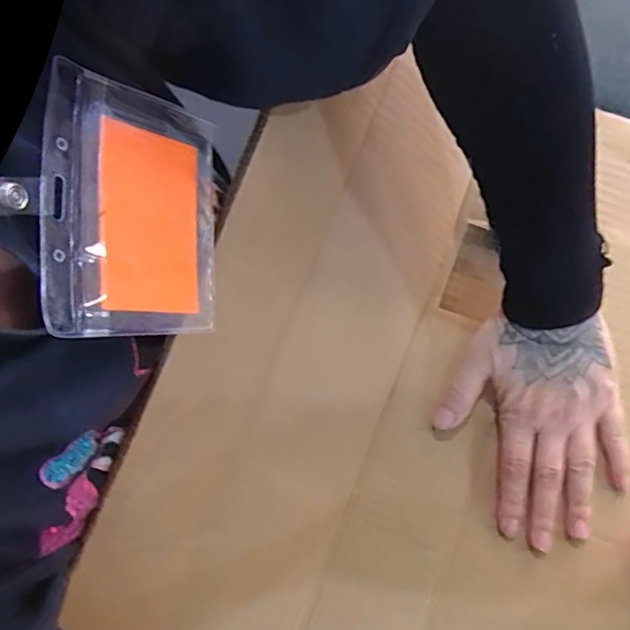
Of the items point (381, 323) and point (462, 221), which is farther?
point (462, 221)

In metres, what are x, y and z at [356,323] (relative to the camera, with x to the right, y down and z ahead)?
(0.028, 0.006, 0.374)

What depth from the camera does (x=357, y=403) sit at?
391 millimetres

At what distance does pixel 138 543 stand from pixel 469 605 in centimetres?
24.5

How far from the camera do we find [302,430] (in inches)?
14.28

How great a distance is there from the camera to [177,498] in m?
0.312

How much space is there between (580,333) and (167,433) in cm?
27.4

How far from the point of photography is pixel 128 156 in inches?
9.09

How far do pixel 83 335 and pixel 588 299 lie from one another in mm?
297

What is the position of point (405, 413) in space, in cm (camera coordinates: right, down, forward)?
(6.7, 7.3, 41.4)

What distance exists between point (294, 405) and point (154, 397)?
9.6 centimetres

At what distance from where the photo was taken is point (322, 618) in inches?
15.54

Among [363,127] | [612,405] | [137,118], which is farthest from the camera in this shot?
[612,405]

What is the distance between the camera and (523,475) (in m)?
0.390

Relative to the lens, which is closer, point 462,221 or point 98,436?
point 98,436

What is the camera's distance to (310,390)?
14.18 inches

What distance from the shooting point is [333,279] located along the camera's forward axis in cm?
35.7

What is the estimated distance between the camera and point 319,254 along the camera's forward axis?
34.9 cm

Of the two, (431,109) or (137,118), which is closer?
(137,118)

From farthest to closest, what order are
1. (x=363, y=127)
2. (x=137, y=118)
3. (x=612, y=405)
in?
(x=612, y=405) > (x=363, y=127) > (x=137, y=118)

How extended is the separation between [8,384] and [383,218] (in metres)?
0.254

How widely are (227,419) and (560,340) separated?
0.744ft

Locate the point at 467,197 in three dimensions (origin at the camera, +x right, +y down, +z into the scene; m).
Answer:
(0.116, -0.089, 0.428)
